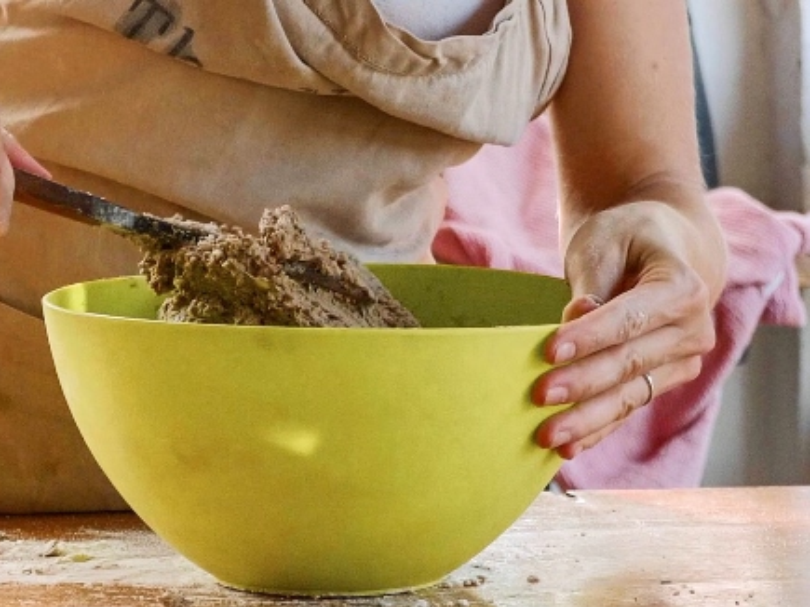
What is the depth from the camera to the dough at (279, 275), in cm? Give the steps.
Edges: (140, 264), (419, 323)
Real size across the line of sight ≈ 15.4 cm
Apparent size = √((419 - 140)² + (323 - 264)²) = 285 px
Focal length ≈ 3150 px
Depth = focal length · real size / apparent size = 3150 · 15.4 / 285 = 170.2 cm
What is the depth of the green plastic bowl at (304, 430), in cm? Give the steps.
Edges: (45, 331), (565, 304)
Real size across the line of sight ≈ 27.0 cm
Apparent size = √((565 - 45)² + (331 - 304)²) = 521 px
Depth = focal length · real size / apparent size = 3150 · 27.0 / 521 = 163.2 cm
